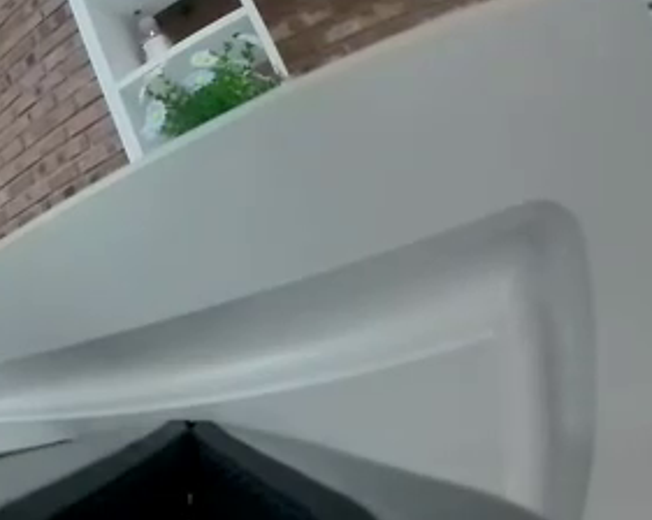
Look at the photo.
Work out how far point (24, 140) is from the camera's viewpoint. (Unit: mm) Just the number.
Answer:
783
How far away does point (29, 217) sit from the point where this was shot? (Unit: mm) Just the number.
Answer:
834
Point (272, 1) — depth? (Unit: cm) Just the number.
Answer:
73.7
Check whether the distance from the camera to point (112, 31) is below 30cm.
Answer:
Nope
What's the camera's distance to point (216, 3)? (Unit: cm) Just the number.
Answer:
71.6
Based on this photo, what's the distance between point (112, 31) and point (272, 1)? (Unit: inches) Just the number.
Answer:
15.8
